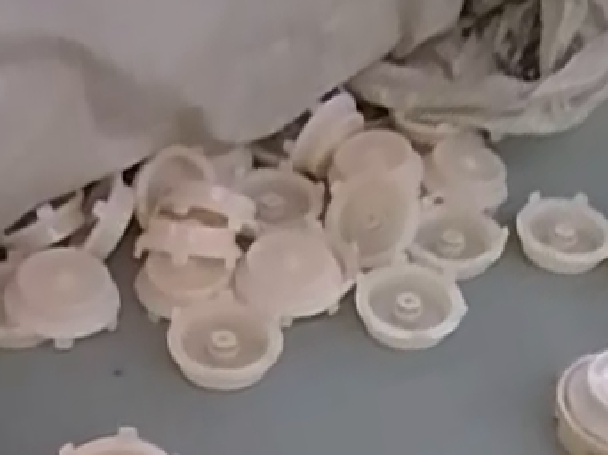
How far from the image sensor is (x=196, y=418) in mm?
496

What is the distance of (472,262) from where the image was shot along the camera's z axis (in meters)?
0.589

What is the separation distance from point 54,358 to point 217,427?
0.089m

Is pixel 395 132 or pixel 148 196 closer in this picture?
pixel 148 196

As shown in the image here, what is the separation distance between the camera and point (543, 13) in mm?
620

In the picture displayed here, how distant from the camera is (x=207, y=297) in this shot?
0.536 meters

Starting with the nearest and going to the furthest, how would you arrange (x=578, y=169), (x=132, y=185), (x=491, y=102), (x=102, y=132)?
(x=102, y=132) < (x=132, y=185) < (x=491, y=102) < (x=578, y=169)

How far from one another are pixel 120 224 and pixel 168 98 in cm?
8.2

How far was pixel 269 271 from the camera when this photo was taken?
537 millimetres

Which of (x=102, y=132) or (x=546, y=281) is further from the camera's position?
(x=546, y=281)

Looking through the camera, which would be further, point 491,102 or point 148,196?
point 491,102

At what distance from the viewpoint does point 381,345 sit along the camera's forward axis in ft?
1.729

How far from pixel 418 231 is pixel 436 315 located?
5.7 cm

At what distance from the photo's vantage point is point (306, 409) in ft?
1.635

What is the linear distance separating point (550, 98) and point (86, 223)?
266 millimetres

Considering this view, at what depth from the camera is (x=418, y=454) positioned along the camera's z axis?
0.483 m

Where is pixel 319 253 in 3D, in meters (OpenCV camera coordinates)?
(0.008, 0.013, 0.546)

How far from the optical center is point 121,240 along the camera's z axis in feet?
1.819

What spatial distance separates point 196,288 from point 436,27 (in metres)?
0.235

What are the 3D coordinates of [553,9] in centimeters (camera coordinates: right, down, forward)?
(14.1, -12.3, 61.6)

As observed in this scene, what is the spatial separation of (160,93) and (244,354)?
0.129 m

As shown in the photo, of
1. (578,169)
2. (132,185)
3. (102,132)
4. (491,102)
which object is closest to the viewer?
(102,132)

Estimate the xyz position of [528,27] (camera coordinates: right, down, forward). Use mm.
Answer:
(132, -117, 639)
